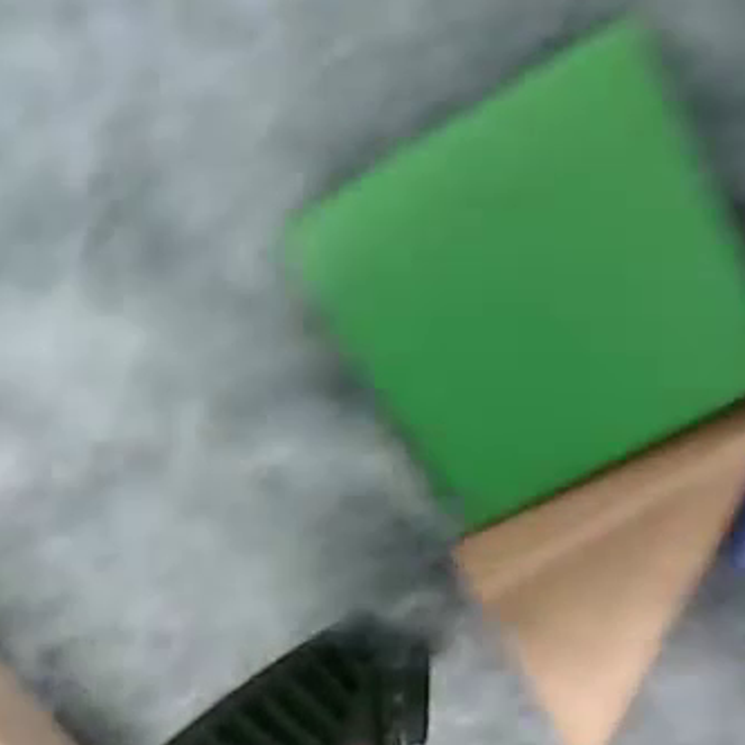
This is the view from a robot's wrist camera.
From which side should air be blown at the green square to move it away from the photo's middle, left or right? left
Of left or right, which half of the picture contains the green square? right
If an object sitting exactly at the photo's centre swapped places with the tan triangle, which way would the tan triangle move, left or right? left
